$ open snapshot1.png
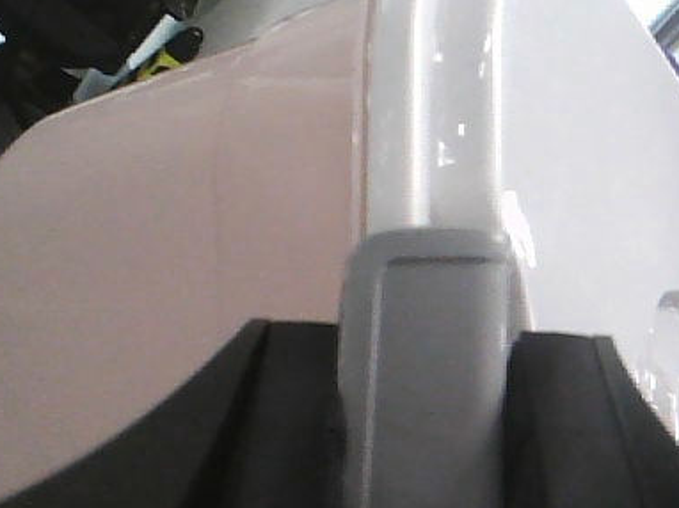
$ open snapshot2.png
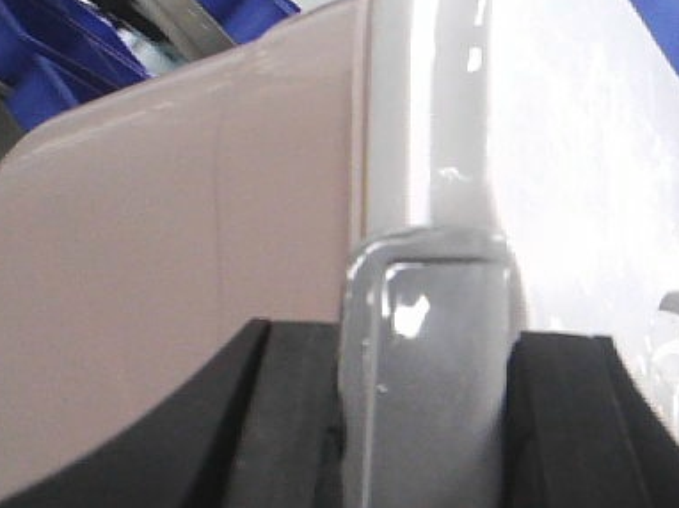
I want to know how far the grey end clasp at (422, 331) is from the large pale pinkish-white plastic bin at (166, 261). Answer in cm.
11.8
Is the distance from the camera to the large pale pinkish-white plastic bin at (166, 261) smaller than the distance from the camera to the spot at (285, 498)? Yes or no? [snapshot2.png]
no
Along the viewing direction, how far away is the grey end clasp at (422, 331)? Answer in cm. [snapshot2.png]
11.1
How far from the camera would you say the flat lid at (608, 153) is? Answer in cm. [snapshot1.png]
19.7
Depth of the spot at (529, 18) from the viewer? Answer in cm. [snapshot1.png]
16.1
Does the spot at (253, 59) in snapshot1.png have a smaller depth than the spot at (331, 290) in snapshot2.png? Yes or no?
no
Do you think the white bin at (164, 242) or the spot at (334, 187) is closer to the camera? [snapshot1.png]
spot at (334, 187)
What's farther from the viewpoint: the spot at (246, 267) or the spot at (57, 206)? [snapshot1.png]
spot at (57, 206)
